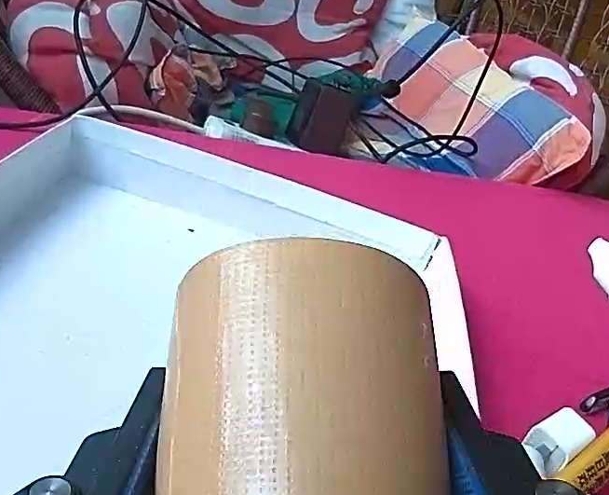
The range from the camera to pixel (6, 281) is 25.6 cm.
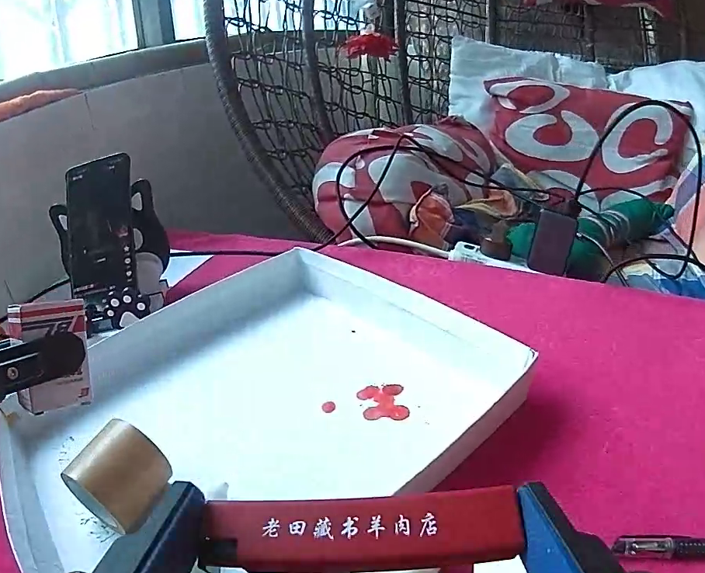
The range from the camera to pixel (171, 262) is 54.7 cm.
